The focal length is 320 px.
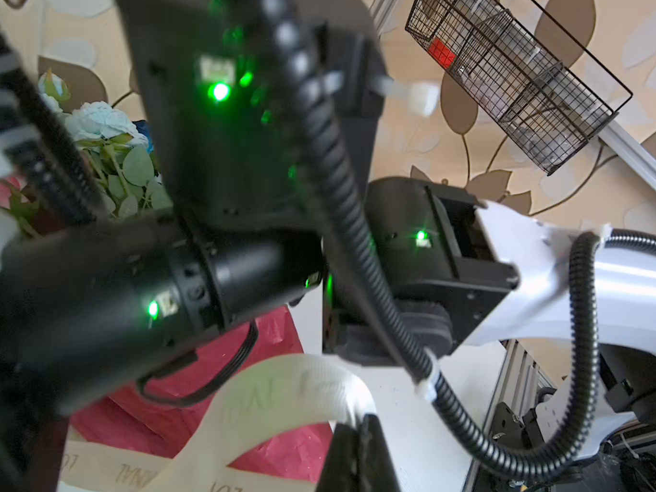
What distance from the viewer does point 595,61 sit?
511mm

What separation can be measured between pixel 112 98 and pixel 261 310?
0.525 m

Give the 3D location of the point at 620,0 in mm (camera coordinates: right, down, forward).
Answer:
(471, -369, 475)

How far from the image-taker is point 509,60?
519 millimetres

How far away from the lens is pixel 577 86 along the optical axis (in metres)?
0.506

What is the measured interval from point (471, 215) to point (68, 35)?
0.520 meters

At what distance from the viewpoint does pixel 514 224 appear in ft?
0.540

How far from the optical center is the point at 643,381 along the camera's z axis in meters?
0.235

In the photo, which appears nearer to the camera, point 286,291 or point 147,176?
point 286,291

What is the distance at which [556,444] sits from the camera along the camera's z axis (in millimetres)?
124

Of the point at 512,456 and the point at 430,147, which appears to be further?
the point at 430,147

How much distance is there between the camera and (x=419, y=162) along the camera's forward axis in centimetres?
77.8

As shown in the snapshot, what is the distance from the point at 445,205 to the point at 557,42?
605mm

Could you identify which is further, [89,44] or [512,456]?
[89,44]

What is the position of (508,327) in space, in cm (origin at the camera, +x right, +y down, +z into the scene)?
(9.5, 4.0, 15.9)

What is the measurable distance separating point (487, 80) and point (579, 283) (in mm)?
516

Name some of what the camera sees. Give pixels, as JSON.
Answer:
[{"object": "cream printed ribbon", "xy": [279, 396]}]

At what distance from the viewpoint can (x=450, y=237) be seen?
13.9 centimetres
